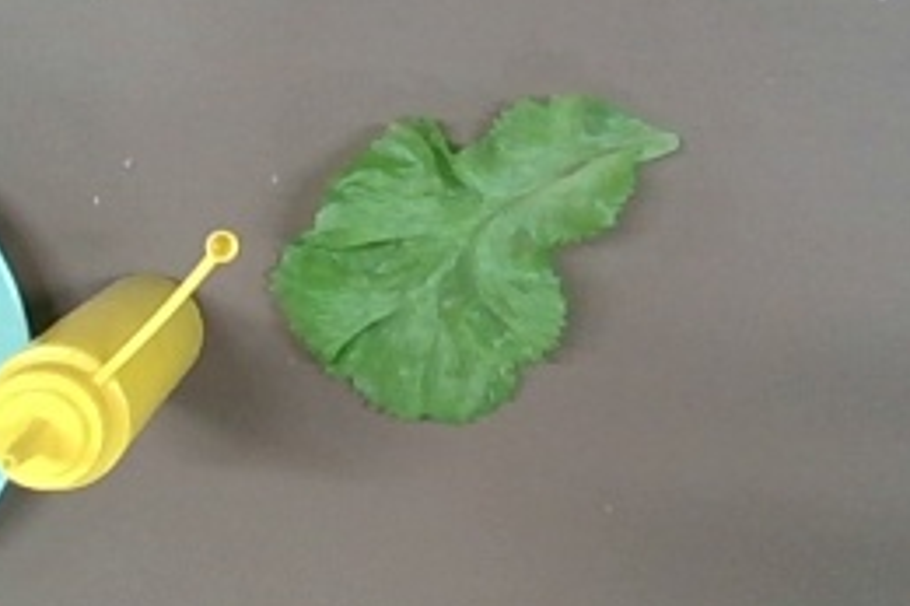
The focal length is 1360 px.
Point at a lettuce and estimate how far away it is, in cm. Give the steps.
Pixel: (446, 260)
Edge pixels: (353, 388), (569, 95)
Apparent span = sqrt((569 - 353)^2 + (388 - 95)^2) = 364 px
Real span: about 15.0 cm
Distance from the camera = focal length * real span / apparent span = 1360 * 15.0 / 364 = 56.0 cm
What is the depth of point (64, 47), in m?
0.552
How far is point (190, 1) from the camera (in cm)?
54.9
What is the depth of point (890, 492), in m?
0.573
